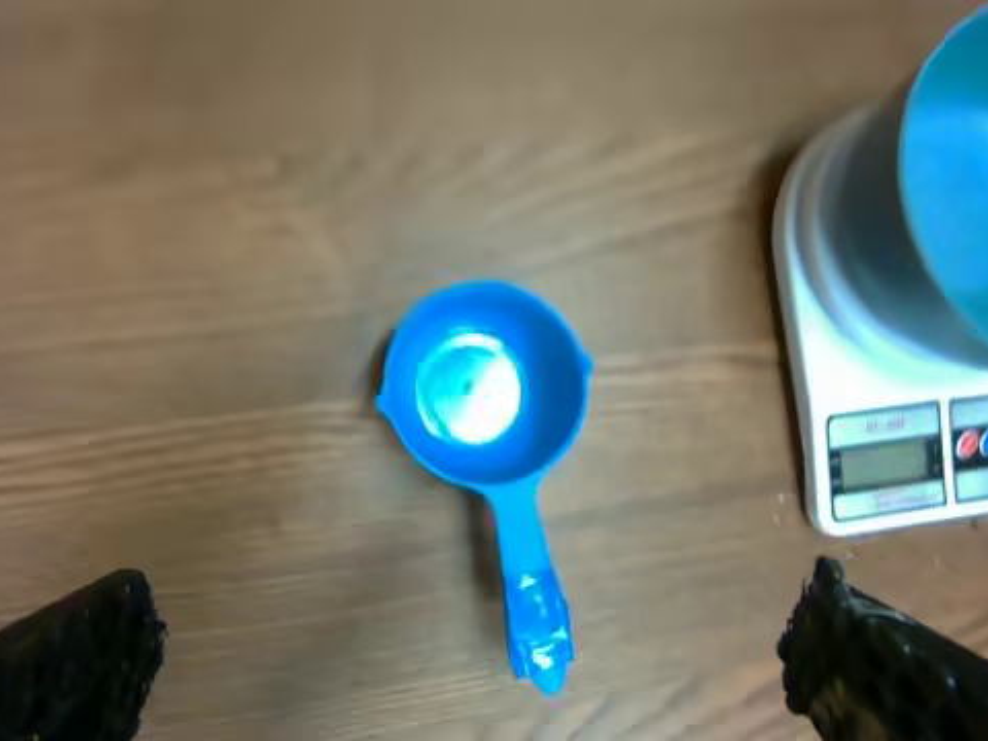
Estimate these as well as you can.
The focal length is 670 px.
Question: From this vantage point, how far off is the white scale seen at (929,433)?
Answer: 35.2 cm

Question: State the lateral offset of the white scale with respect to the gripper tips.
Answer: Right: 23.6 cm

